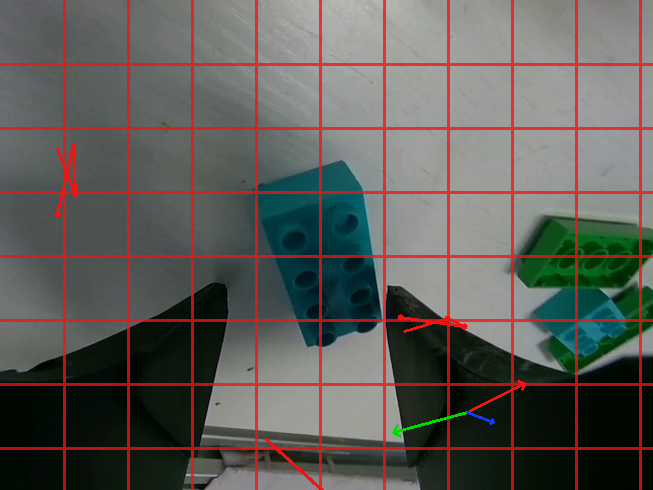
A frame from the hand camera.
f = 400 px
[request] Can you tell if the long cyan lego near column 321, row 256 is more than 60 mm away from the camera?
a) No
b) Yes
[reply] b) Yes
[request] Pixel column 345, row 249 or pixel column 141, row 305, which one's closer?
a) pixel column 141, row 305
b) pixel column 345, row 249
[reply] b) pixel column 345, row 249
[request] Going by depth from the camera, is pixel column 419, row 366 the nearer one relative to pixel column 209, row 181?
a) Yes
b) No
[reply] a) Yes
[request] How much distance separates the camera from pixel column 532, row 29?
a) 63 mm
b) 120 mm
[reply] b) 120 mm
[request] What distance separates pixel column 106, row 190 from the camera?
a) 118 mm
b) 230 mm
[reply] a) 118 mm
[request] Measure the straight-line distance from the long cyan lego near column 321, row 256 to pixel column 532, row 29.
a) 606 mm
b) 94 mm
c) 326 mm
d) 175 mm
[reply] b) 94 mm
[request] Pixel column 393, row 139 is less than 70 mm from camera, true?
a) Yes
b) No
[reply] b) No
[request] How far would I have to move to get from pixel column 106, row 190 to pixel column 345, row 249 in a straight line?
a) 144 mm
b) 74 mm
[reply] b) 74 mm
